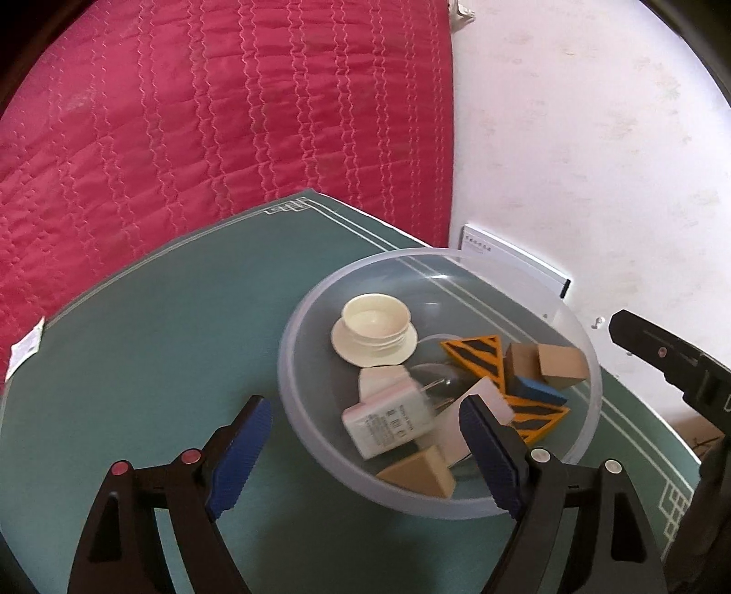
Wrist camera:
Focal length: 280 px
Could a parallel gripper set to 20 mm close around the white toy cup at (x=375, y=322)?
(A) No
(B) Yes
A
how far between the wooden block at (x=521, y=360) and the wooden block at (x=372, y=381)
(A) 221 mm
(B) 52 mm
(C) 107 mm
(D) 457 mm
C
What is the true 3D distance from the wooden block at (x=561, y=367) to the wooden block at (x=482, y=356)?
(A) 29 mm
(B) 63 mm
B
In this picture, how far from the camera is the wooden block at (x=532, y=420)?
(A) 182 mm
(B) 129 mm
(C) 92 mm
B
